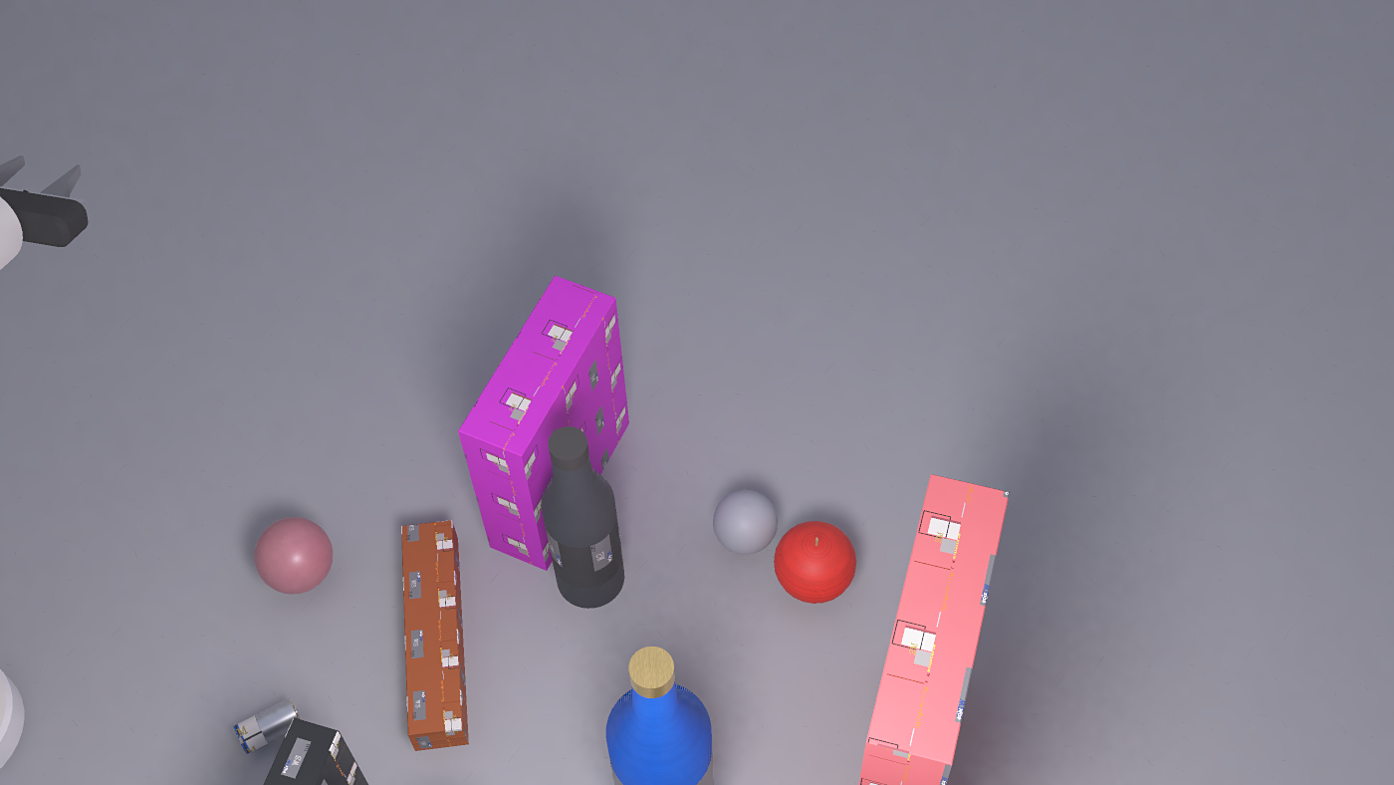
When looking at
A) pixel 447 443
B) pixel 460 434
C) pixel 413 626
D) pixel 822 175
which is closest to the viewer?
pixel 460 434

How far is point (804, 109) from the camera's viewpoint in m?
1.770

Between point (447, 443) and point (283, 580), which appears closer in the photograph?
point (283, 580)

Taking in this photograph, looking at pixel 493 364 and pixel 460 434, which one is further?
pixel 493 364

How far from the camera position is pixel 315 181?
1.731 metres

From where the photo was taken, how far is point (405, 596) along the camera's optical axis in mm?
1436

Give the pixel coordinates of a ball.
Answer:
(745, 522)

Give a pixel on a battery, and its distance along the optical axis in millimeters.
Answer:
[266,725], 1390 millimeters

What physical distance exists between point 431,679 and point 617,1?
82.5 cm

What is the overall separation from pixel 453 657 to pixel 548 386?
247 millimetres

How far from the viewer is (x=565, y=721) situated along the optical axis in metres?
1.412

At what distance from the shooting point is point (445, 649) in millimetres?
1409

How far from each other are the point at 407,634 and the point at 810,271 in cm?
53.5

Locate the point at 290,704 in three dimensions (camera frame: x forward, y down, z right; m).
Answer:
(1.398, 0.259, -0.337)

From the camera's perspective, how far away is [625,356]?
1.608 metres

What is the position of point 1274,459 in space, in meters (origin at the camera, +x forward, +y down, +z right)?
(1.532, 0.061, 0.524)

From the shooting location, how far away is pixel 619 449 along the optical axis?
155.3 cm

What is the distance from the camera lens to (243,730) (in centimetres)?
138.7

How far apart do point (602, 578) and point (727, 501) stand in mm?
128
